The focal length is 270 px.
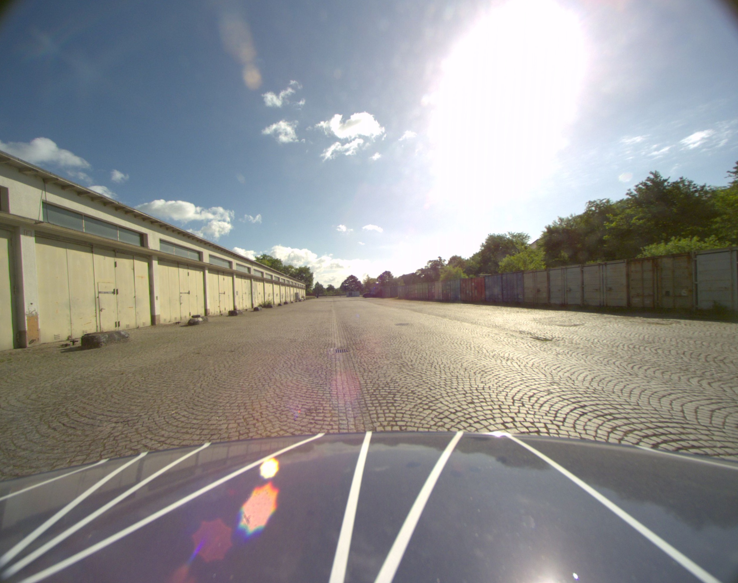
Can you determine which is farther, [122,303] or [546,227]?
[546,227]

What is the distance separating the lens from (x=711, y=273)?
1062cm

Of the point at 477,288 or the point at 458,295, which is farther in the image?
the point at 458,295

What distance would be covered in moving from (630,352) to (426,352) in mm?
4841

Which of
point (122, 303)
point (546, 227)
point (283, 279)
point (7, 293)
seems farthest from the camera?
point (283, 279)

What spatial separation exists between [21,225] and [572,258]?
56.7m

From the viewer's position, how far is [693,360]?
5.62m

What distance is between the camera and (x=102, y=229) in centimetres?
1146

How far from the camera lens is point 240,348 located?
8.47m

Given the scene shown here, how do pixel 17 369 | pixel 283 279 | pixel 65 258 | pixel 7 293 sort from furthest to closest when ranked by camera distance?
1. pixel 283 279
2. pixel 65 258
3. pixel 7 293
4. pixel 17 369

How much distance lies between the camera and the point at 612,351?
6671 millimetres

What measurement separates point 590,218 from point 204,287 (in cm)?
4725

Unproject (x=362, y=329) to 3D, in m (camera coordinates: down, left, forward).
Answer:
(1.75, 0.31, 12.31)

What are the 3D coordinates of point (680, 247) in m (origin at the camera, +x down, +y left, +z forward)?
(-2.55, -18.18, 15.73)

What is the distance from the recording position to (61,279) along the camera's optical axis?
9516mm

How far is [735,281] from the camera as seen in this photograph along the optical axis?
9998 millimetres

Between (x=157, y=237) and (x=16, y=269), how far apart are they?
7003 millimetres

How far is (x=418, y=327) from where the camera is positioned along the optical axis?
38.8 ft

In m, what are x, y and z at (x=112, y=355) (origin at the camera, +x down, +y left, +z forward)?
(1.85, 7.32, 7.66)

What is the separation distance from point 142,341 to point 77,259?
12.6ft

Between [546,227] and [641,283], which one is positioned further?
[546,227]

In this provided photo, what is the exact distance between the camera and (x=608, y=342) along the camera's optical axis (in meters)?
7.59

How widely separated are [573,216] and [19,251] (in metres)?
54.8
